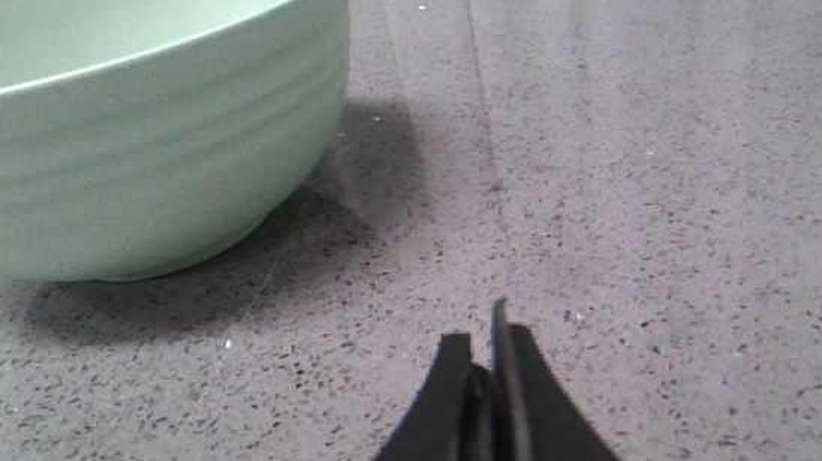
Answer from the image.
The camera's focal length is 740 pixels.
The gap from the gripper tips to the bowl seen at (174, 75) is around 5.6in.
